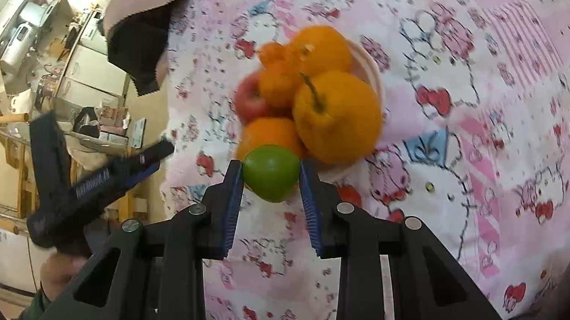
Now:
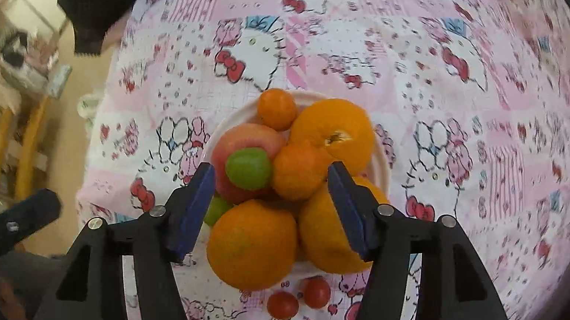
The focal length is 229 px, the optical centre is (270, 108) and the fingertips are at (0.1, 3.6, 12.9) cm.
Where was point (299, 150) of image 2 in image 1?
[272, 69]
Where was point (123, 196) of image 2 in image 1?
[192, 170]
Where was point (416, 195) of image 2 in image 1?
[424, 84]
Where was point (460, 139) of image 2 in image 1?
[449, 16]
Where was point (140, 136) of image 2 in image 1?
[198, 124]
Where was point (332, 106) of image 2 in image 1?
[304, 33]
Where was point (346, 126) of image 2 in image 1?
[310, 40]
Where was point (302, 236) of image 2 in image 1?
[299, 134]
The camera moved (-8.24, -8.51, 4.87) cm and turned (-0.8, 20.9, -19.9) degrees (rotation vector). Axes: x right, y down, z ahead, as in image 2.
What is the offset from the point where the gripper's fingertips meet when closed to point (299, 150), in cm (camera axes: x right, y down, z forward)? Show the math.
In image 1: (272, 69)
Lens distortion: small
With the camera's turn undone = (272, 69) rotated by (0.8, -20.9, 19.9) degrees = (202, 52)
Disparity in y = 52 − 150 = -98 px
Pixels from centre = 52 − 108 = -56 px
Depth = (focal length × move down − pixels from centre × move ahead) ÷ disparity = (229 × (-8.51) − (-56) × 4.87) ÷ (-98) = (-1948.79 − (-272.72)) ÷ (-98) = -1676.07 ÷ (-98) = 17.1 cm
Right of the camera = (x − centre x) × depth ÷ focal length = (299 − 270) × 17.1 ÷ 229 = 2.2 cm
Down from the camera = (y − centre y) × depth ÷ focal length = (150 − 108) × 17.1 ÷ 229 = 3.1 cm
Offset = (right, down, depth) − fingertips = (2.2, 3.1, 17.1) − (0.1, 3.6, 12.9) = (2.1, -0.5, 4.2) cm
If I closed now, would that point be between the fingertips? no
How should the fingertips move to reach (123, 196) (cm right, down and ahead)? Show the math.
In image 1: (192, 170)
Lens distortion: too large to triangulate
Estimated depth ≈ 23.2 cm
Right of the camera ≈ -18.8 cm
Down from the camera ≈ 11.3 cm
Offset = (right, down, depth) − fingertips = (-18.8, 11.3, 23.2) − (0.1, 3.6, 12.9) = (-18.9, 7.7, 10.3) cm
If I closed now, would that point be between the fingertips? no
